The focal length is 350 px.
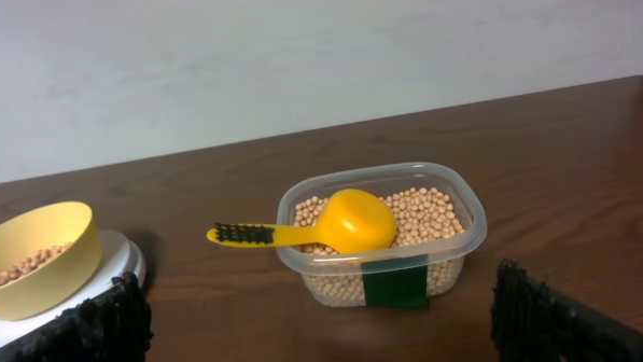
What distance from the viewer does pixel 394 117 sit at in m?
0.598

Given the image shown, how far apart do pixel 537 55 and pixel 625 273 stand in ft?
1.357

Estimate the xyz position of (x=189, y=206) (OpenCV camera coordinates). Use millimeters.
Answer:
(-179, 34, 465)

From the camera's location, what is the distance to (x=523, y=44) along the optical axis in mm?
556

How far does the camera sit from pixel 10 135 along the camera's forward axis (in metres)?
0.583

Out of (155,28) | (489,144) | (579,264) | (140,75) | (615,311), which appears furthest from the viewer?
(140,75)

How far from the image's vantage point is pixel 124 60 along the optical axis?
0.534 meters

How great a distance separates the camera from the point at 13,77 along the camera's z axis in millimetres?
535

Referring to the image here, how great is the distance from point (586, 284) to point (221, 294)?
30.4 cm

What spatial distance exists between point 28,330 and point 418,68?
1.891 ft

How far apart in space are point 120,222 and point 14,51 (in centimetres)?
32.7

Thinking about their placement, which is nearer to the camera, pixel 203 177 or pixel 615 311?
pixel 615 311

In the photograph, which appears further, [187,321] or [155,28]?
[155,28]

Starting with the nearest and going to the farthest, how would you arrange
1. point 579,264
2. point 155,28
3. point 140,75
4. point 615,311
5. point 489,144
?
1. point 615,311
2. point 579,264
3. point 489,144
4. point 155,28
5. point 140,75

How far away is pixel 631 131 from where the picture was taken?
1.454ft

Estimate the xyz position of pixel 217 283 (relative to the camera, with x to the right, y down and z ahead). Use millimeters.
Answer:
(-102, 100, 336)

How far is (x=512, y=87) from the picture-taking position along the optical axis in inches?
23.26

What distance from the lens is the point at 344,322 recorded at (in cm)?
27.8

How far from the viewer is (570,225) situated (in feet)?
1.075

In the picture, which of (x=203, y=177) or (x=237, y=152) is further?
(x=237, y=152)

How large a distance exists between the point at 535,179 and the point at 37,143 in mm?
768

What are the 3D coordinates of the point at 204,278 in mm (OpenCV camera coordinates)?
(-118, 98, 346)

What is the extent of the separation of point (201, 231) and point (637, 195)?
45.9cm
